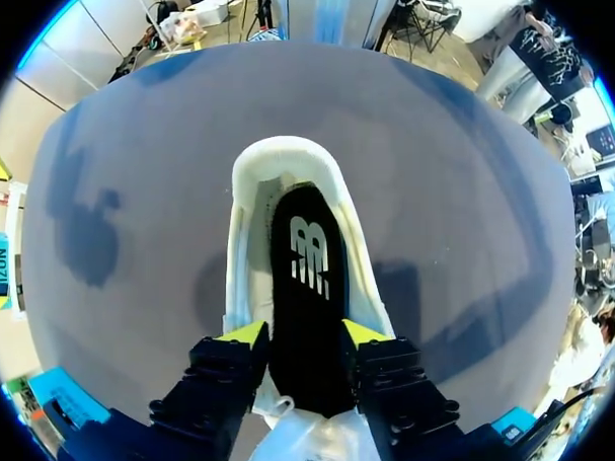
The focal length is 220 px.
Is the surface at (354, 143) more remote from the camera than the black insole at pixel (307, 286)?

yes

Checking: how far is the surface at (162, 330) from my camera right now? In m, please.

The camera is 0.176 metres from the surface at (162, 330).

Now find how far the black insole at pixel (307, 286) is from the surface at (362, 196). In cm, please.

That's roughly 10.7 centimetres.

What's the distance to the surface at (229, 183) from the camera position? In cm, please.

It's 19.5 centimetres away.

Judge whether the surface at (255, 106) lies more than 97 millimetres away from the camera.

yes

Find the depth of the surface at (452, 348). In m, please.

It's 0.187 metres away.

